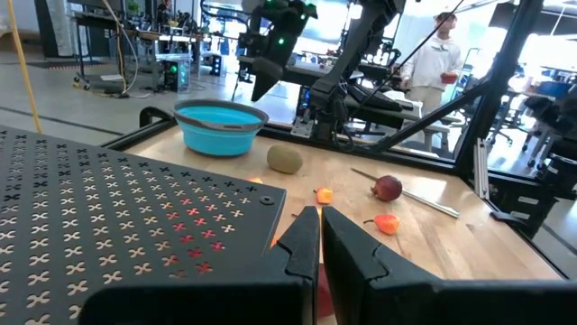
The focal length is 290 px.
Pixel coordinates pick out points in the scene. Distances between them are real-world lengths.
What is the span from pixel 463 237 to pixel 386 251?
471mm

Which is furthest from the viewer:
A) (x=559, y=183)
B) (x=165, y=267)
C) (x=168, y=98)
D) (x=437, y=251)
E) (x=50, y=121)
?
(x=168, y=98)

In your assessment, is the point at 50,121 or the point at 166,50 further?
the point at 166,50

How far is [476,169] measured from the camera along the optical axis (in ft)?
2.223

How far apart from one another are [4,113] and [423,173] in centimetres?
369.5

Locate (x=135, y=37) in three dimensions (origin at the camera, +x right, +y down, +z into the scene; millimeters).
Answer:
(-2241, -1846, 4176)

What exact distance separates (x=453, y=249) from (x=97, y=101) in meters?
4.217

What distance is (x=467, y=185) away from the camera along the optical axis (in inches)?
26.77

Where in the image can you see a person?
(436, 54)

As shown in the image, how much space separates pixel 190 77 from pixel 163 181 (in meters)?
6.046

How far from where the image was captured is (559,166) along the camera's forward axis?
711 mm

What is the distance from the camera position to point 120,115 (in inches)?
129.11

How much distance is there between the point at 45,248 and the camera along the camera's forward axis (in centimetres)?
11.9

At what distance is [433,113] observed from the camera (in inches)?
27.29

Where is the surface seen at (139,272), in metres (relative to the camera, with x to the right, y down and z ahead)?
(-0.062, 0.043, 0.118)

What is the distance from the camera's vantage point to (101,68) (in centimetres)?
462.9

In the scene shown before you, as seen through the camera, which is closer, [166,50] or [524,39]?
[524,39]

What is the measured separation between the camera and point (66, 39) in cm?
498.3
